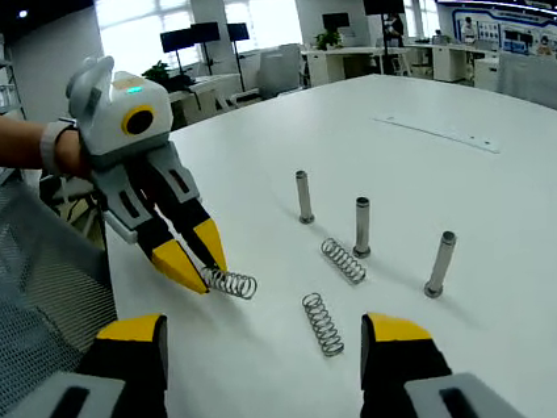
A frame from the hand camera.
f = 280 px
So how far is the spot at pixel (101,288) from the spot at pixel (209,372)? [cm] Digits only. 21.2
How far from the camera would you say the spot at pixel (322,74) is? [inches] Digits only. 139.5
